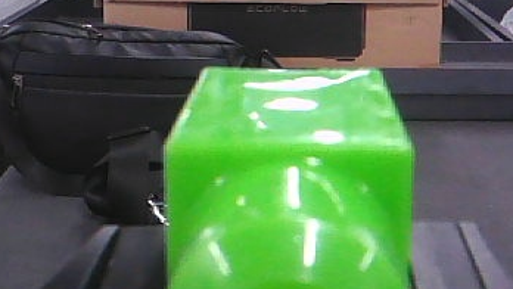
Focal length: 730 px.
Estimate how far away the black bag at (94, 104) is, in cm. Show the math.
Real span ~ 22.1 cm
Edge pixels: (34, 183), (153, 28)
Span in the image = sqrt((153 - 34)**2 + (183 - 28)**2) = 195 px
Distance = focal length * real span / span in the image = 730 * 22.1 / 195 = 82.7 cm
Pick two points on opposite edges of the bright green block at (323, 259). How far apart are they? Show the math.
Real span ~ 2.7 cm
Edge pixels: (168, 259), (409, 259)
Span in the image = 409 - 168 = 241 px
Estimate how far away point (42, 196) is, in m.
0.79
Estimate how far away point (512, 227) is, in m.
0.72
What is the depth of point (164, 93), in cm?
83.3
